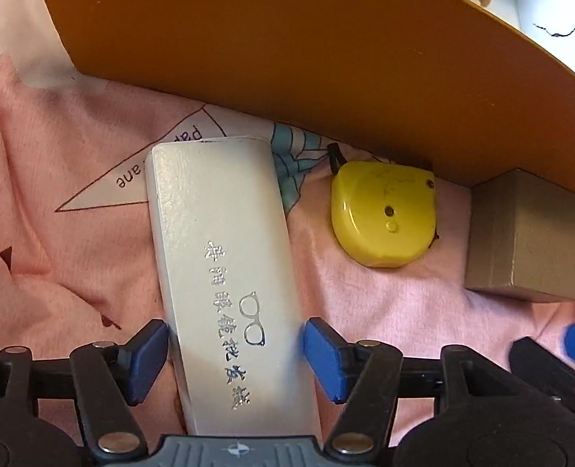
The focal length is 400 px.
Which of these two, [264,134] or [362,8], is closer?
[362,8]

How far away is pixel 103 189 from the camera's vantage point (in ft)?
0.511

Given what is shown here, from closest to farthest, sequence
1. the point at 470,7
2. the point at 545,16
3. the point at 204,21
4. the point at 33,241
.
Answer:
the point at 470,7 → the point at 204,21 → the point at 33,241 → the point at 545,16

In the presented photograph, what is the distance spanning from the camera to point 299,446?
0.205ft

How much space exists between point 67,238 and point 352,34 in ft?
0.440

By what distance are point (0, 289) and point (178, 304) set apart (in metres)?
0.068

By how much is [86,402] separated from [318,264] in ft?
0.412

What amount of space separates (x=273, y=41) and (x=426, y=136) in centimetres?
8.3

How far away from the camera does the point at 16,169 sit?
0.456ft

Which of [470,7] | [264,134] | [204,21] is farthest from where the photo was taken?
[264,134]

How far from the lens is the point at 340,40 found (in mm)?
121

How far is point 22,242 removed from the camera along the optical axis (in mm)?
141

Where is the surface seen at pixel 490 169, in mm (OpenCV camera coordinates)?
(105, -32, 184)

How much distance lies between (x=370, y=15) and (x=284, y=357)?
12.0 cm

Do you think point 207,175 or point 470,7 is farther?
point 207,175

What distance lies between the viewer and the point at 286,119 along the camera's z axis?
183mm

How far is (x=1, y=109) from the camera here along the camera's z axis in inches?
5.29

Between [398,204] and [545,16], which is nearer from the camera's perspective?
[398,204]

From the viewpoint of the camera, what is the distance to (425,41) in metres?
0.111

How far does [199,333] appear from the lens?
0.439ft

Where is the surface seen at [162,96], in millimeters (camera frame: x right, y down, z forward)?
(-58, -65, 174)

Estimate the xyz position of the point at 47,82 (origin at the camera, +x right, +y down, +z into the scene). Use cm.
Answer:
(-10.7, -7.0, 14.8)

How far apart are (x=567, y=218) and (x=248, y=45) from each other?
18.0 centimetres
